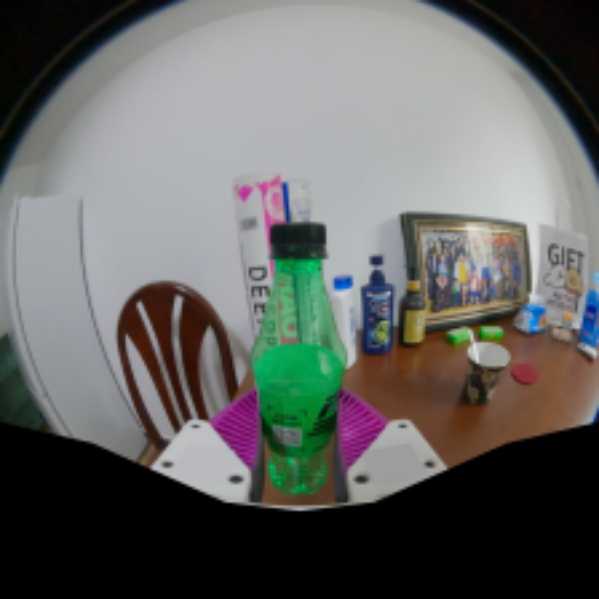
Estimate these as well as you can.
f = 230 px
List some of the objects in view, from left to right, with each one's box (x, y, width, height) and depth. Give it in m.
brown wooden chair: [118, 281, 120, 168]; 0.660 m
white bottle with blue cap: [332, 275, 24, 94]; 0.485 m
blue pump bottle: [361, 257, 35, 99]; 0.519 m
framed group photo: [398, 211, 134, 121]; 0.601 m
brown glass bottle: [398, 273, 27, 75]; 0.537 m
small green object: [447, 326, 24, 19]; 0.527 m
patterned paper cup: [463, 342, 48, 62]; 0.322 m
small green object: [479, 326, 26, 14]; 0.507 m

